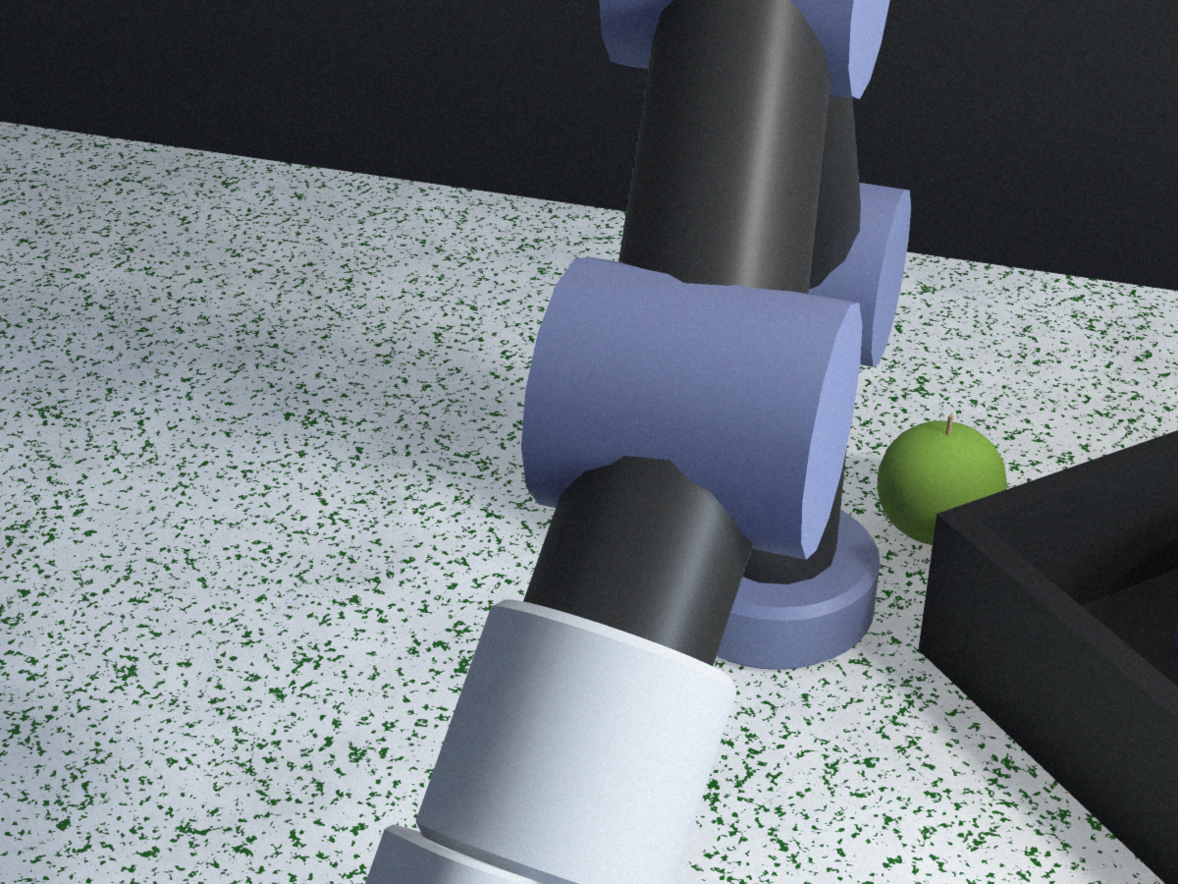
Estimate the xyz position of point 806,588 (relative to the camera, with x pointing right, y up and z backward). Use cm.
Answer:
(9.5, -6.4, -84.4)

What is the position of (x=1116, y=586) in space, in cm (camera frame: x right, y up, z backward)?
(24.2, -6.6, -89.0)

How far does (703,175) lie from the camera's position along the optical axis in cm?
54.9

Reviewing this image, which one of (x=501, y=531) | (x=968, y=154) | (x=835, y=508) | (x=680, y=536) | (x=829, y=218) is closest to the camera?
(x=680, y=536)

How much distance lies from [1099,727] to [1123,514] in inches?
5.43

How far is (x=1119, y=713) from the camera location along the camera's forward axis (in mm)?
744

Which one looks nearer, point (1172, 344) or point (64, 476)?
point (64, 476)

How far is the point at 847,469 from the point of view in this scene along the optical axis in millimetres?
981

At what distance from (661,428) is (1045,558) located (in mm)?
386

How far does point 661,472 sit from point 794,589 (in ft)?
1.11

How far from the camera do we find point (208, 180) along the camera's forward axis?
1243 mm

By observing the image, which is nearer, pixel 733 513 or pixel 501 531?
pixel 733 513

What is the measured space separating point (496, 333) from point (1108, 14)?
17.31 inches

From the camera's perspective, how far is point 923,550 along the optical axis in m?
0.93

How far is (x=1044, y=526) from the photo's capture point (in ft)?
2.75

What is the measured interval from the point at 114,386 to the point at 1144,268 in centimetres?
67.4

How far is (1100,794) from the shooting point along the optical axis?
30.27 inches

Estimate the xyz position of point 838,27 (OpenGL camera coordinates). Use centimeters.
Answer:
(7.4, 12.3, -57.7)

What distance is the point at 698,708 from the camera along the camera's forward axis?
51.0 centimetres

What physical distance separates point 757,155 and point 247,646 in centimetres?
40.6

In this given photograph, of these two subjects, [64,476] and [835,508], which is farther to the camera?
[64,476]

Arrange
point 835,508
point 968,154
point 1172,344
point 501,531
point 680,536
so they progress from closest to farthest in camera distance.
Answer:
1. point 680,536
2. point 835,508
3. point 501,531
4. point 1172,344
5. point 968,154

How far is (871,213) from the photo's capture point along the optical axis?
752 millimetres
